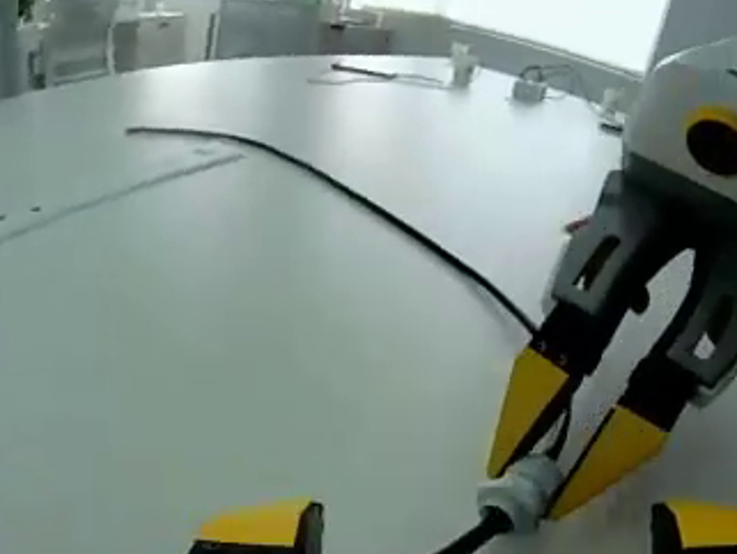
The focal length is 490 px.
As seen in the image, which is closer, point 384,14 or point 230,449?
point 230,449

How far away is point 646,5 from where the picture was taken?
175.9 centimetres

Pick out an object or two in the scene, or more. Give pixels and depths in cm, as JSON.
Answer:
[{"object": "gland", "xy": [520, 493], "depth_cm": 13.7}]

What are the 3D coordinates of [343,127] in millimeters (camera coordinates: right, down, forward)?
(-41, -207, 660)

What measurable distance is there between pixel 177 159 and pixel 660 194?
0.452m

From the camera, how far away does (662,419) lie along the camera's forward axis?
0.439 ft

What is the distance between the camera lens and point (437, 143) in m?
0.659

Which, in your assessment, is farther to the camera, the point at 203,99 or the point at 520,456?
the point at 203,99

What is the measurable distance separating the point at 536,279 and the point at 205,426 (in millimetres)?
266

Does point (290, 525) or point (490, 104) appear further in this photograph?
point (490, 104)

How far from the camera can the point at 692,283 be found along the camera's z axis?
0.509ft

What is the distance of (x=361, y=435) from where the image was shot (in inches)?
8.39

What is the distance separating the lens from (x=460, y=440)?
0.712 ft

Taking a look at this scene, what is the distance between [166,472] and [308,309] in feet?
0.447

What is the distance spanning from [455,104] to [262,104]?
17.08 inches

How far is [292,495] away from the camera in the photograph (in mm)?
182

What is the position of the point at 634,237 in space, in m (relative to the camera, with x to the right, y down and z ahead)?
(0.101, -0.016, 0.165)

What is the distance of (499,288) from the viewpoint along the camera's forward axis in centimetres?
34.0
